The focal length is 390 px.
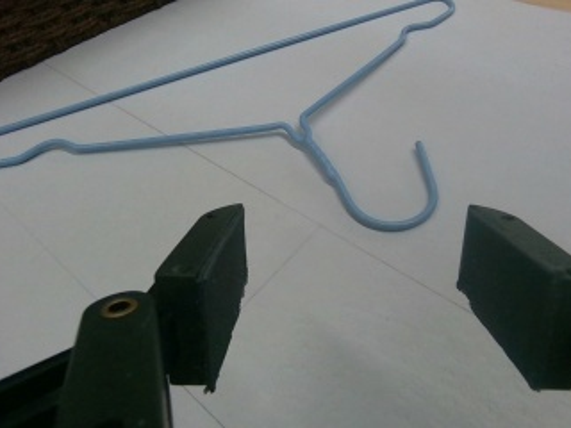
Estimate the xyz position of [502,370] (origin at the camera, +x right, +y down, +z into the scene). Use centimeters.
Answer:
(8.1, 5.9, 13.8)

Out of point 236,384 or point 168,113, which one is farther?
point 168,113

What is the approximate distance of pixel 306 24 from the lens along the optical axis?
33.0 centimetres

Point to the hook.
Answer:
(388, 225)

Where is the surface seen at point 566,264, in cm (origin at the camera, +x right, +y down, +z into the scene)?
(5.1, 0.9, 6.6)

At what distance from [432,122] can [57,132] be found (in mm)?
241

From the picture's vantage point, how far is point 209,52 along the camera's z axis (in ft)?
1.030

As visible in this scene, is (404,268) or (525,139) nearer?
(404,268)

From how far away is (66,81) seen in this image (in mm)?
307

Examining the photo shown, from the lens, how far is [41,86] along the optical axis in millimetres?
305

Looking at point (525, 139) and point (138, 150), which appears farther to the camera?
point (138, 150)

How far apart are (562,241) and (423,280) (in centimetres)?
7.0

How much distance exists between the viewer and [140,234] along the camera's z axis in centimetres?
20.2

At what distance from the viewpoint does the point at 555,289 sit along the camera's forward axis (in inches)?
2.52

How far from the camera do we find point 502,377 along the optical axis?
0.137 m

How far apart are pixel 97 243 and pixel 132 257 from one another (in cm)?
2.3

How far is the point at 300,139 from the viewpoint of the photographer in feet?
0.763

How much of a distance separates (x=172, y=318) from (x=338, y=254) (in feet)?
0.385
